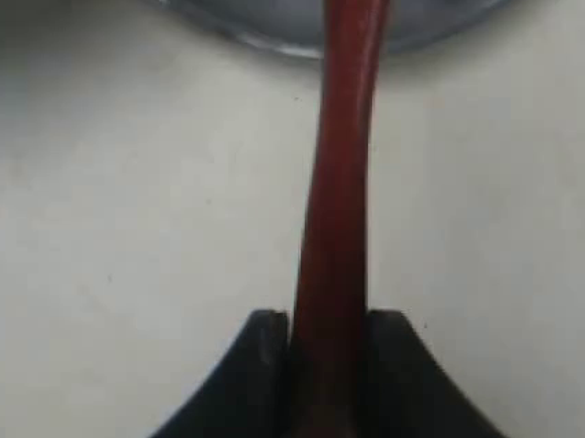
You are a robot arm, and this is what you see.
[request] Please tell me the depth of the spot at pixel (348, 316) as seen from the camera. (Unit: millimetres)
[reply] 108 millimetres.
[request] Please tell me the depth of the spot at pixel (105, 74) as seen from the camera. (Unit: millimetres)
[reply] 217 millimetres.
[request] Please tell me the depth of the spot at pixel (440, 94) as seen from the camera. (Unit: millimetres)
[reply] 251 millimetres.
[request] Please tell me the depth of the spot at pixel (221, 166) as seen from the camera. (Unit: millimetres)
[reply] 239 millimetres.
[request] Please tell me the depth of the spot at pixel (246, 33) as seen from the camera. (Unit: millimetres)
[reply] 210 millimetres.
